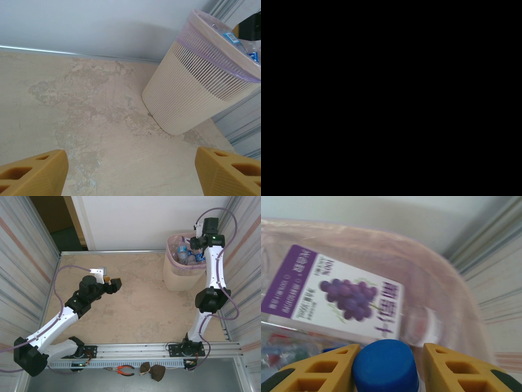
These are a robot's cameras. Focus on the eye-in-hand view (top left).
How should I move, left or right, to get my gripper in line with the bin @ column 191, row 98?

right

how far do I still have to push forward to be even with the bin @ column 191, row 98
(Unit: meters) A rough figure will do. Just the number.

0.30

